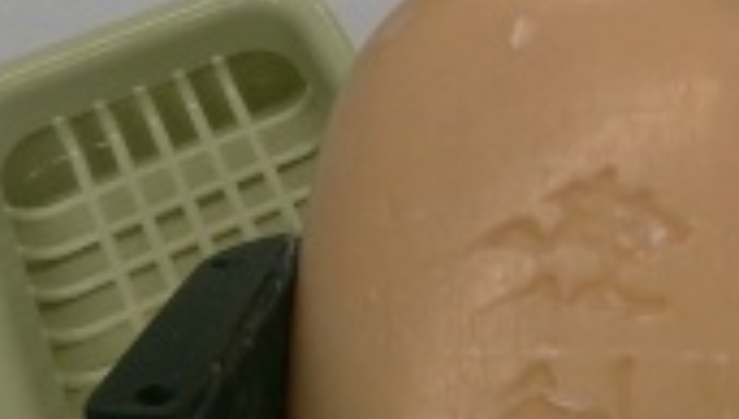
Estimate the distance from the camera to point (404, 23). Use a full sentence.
Point (404, 23) is at a depth of 0.093 m.
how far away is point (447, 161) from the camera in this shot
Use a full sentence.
The camera depth at point (447, 161) is 0.082 m.
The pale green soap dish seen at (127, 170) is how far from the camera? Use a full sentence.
The image puts the pale green soap dish seen at (127, 170) at a depth of 0.200 m.
